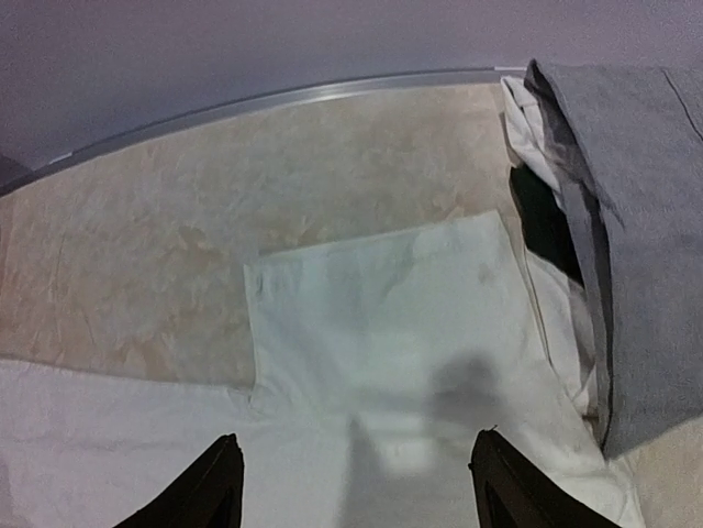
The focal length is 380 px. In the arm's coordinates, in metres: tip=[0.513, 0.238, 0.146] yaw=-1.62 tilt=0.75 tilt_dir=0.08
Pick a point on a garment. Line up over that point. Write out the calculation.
Garment: at (631, 121)
Going straight down, the gripper lands at: (384, 413)
Gap right in the image ≈ 0.165 m
Gap up in the image ≈ 0.154 m
Image right, in the arm's axes = (cos(yaw), sin(yaw)) = (cos(-1.62), sin(-1.62)) = (-0.049, -0.999)
Image up, in the arm's axes = (-sin(yaw), cos(yaw)) = (0.999, -0.049)
Move = gap right · image right + gap up · image up = 0.165 · (-0.049, -0.999) + 0.154 · (0.999, -0.049) = (0.146, -0.172) m
New position = tip + move = (0.513, 0.238) + (0.146, -0.172) = (0.659, 0.066) m
Length of the move = √(0.146² + (-0.172)²) = 0.226 m
Lined up to begin with (within 0.02 m)? 0.226 ≥ 0.02, so no
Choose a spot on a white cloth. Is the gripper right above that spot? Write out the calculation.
White cloth: at (523, 116)
Going straight down, the gripper lands at: (384, 413)
Gap right in the image ≈ 0.110 m
Gap up in the image ≈ 0.191 m
Image right, in the arm's axes = (cos(yaw), sin(yaw)) = (cos(-1.62), sin(-1.62)) = (-0.049, -0.999)
Image up, in the arm's axes = (-sin(yaw), cos(yaw)) = (0.999, -0.049)
Move = gap right · image right + gap up · image up = 0.110 · (-0.049, -0.999) + 0.191 · (0.999, -0.049) = (0.185, -0.119) m
New position = tip + move = (0.513, 0.238) + (0.185, -0.119) = (0.698, 0.119) m
Length of the move = √(0.185² + (-0.119)²) = 0.220 m
Lined up (within 0.02 m)? 0.220 ≥ 0.02, so no
